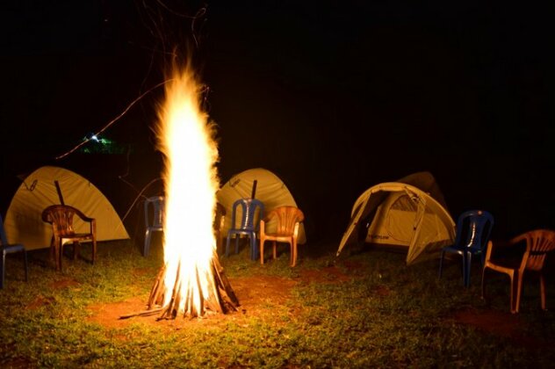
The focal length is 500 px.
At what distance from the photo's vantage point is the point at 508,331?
6371 millimetres

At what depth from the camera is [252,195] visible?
441 inches

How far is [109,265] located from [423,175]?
664cm

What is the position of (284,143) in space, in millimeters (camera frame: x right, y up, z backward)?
(479, 2969, -36219)

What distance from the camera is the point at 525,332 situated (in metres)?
6.33

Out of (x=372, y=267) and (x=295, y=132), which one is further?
(x=295, y=132)

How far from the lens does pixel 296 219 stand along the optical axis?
1008 centimetres

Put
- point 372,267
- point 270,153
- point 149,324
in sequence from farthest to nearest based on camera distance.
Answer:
point 270,153 → point 372,267 → point 149,324

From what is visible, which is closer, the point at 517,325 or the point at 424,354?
the point at 424,354

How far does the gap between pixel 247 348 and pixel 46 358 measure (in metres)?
2.12

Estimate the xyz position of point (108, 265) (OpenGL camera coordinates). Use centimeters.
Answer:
(-324, -156, -954)

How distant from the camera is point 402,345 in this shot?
227 inches

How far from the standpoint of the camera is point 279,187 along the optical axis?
11859mm

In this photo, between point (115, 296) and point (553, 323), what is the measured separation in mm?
6206

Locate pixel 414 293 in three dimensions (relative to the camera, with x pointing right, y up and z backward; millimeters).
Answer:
(2197, -1733, -7961)

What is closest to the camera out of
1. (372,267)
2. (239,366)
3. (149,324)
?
(239,366)

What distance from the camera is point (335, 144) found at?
3559 centimetres

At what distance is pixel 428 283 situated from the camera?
853cm

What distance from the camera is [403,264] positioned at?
9.97 metres

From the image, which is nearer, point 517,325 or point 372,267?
point 517,325

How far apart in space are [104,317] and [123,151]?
1074 inches

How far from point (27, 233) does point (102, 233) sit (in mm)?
1608

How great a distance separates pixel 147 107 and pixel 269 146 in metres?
9.68
